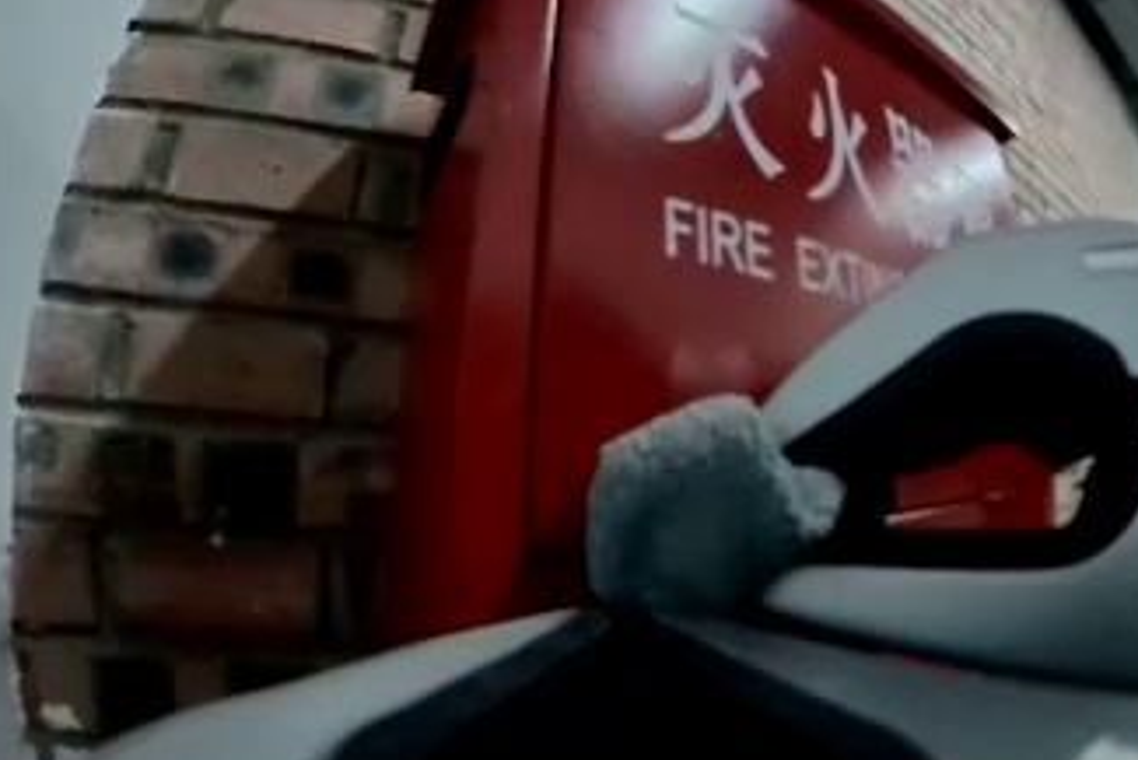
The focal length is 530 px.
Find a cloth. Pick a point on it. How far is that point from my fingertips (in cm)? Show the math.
Where the fingertips would meet: at (624, 595), depth ≈ 11.0 cm
Cloth: at (695, 509), depth ≈ 9.3 cm
Forward = object depth − fingertip depth = 9.3 − 11.0 = -1.7 cm
Right of the fingertips ≈ 1.1 cm
Down from the fingertips ≈ -2.5 cm
Total distance = √(forward² + right² + down²) = √((-1.7)² + 1.1² + (-2.5)²) = 3.2 cm
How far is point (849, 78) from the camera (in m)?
0.202
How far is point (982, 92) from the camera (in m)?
0.264
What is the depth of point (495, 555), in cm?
10.7
